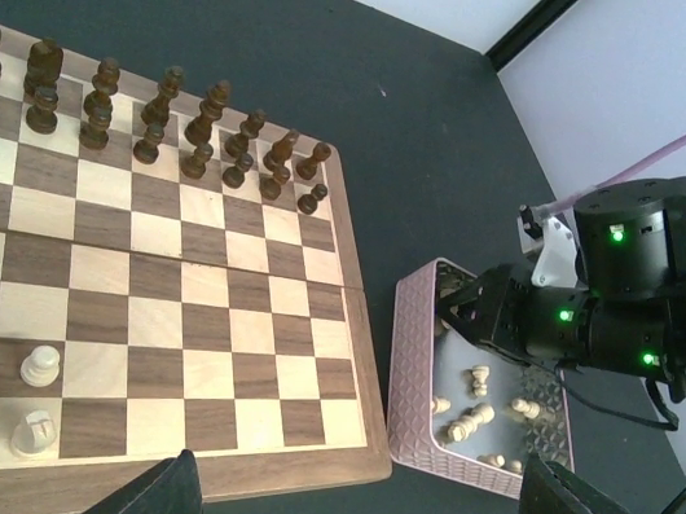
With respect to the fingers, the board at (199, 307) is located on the left.
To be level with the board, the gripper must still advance 21 cm.
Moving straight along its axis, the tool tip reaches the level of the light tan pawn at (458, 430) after 27 cm.
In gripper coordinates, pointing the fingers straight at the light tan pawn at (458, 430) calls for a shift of 8 cm right and 20 cm down.
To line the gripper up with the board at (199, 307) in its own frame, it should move 10 cm left and 6 cm down.
